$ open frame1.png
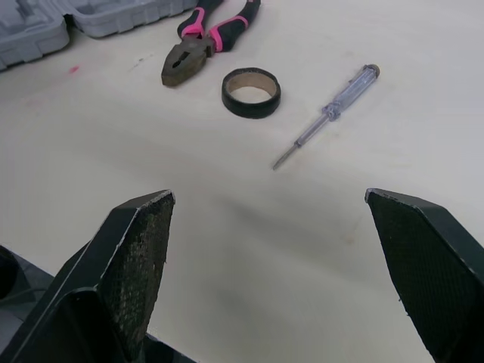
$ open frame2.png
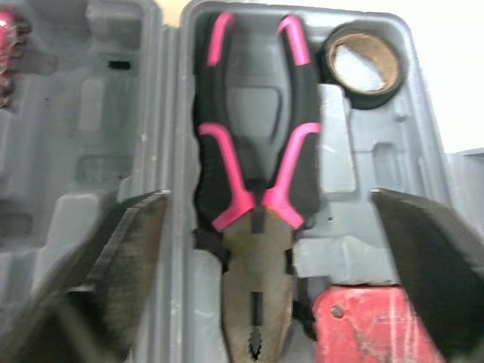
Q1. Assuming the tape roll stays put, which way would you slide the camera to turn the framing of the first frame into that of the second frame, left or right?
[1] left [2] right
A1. [1] left

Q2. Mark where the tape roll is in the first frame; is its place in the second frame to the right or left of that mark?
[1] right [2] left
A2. [1] right

